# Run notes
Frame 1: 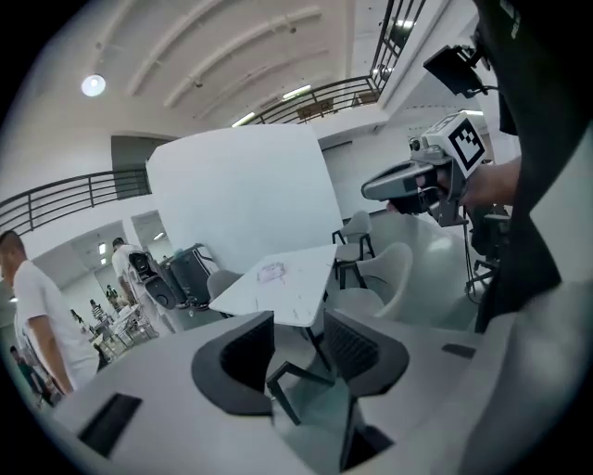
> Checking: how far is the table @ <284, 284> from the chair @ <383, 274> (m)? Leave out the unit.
0.57
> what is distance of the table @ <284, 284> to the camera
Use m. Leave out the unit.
0.74
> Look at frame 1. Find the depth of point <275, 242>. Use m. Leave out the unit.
2.04
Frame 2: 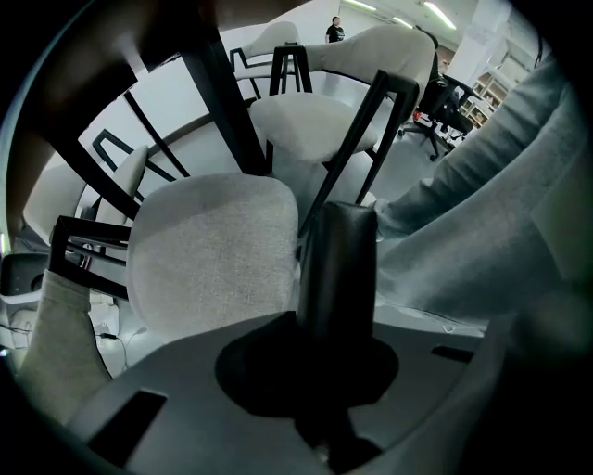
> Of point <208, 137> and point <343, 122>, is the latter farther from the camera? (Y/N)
N
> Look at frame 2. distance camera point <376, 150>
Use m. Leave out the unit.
0.34
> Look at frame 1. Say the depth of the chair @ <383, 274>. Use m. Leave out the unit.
0.72
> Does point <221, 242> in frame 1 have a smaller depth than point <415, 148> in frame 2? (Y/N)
N
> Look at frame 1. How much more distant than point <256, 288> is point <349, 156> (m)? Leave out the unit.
2.51
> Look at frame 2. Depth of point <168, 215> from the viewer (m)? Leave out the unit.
0.23
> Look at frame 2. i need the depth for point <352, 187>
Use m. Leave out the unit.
0.76
